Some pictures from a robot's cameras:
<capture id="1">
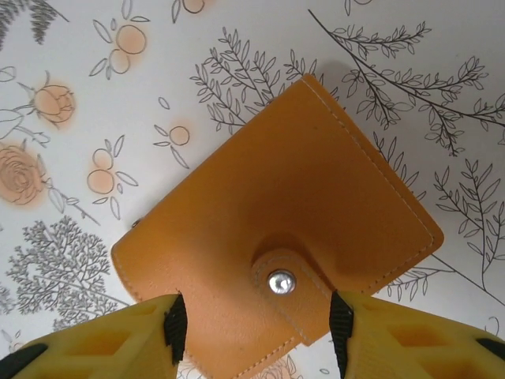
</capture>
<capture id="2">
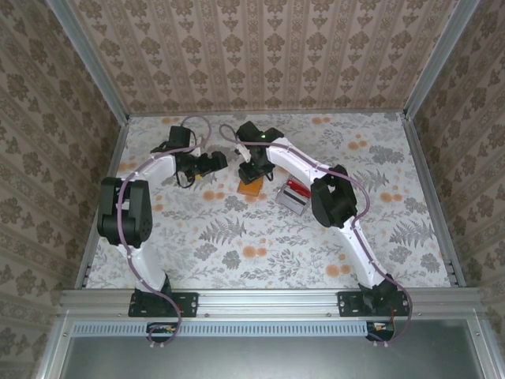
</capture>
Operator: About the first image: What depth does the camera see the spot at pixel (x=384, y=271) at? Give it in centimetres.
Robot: roughly 10.4cm
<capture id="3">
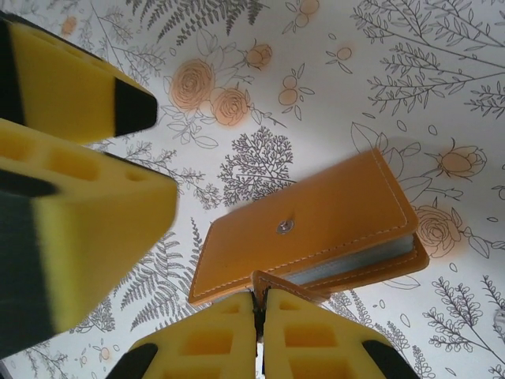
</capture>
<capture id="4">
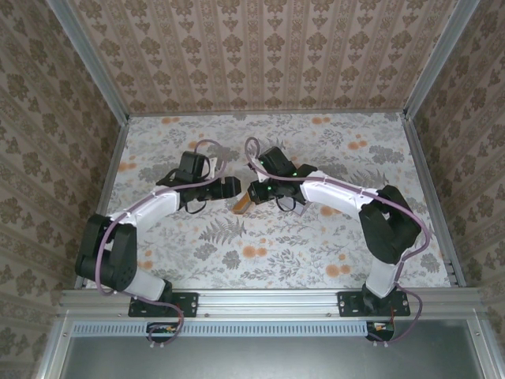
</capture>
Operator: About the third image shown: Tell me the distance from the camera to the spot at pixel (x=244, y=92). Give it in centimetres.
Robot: roughly 21.4cm
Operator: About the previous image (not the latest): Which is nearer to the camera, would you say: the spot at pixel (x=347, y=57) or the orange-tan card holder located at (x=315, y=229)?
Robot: the orange-tan card holder located at (x=315, y=229)
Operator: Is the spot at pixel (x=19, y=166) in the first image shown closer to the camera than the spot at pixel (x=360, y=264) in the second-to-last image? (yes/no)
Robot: no
